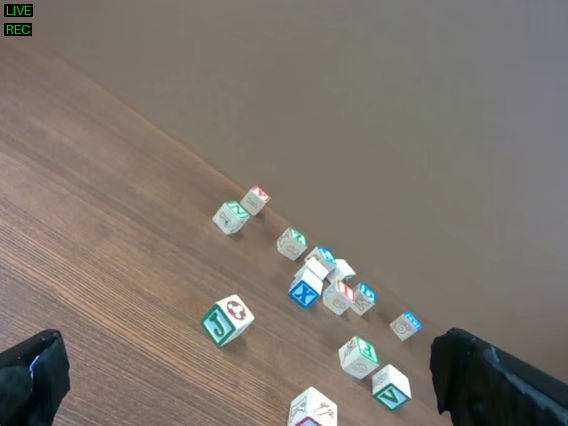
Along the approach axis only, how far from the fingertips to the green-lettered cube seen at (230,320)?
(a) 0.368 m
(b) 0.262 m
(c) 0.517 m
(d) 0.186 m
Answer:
d
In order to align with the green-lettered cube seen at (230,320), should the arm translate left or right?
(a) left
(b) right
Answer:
a
